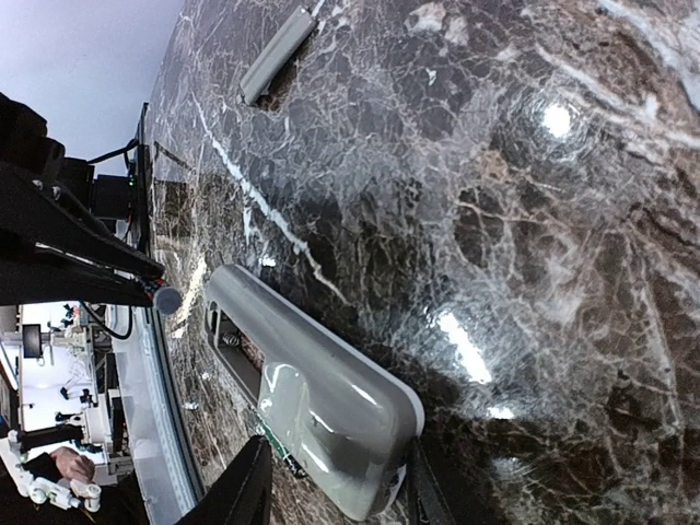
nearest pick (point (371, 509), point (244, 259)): point (371, 509)
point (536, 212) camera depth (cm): 8
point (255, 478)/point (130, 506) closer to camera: point (255, 478)
